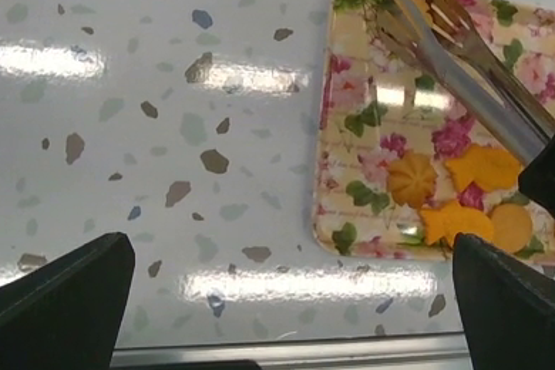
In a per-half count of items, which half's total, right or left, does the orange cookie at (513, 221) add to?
right
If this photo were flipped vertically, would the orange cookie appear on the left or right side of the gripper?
right
